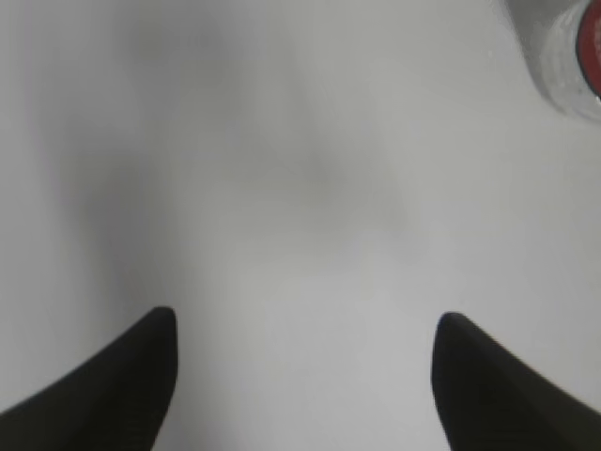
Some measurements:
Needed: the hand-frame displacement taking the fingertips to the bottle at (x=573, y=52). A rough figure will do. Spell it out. twelve centimetres right, then six centimetres up, then twelve centimetres forward
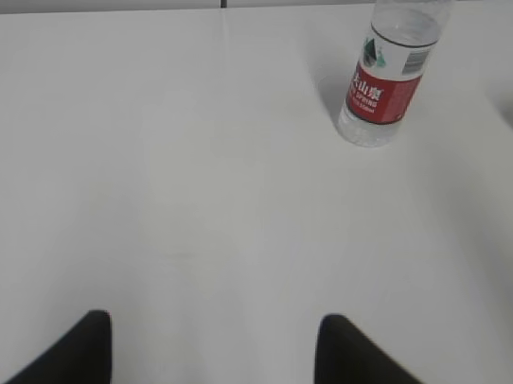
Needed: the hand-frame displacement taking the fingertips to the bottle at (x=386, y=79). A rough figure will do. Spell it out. fifteen centimetres right, then three centimetres up, then thirty-three centimetres forward
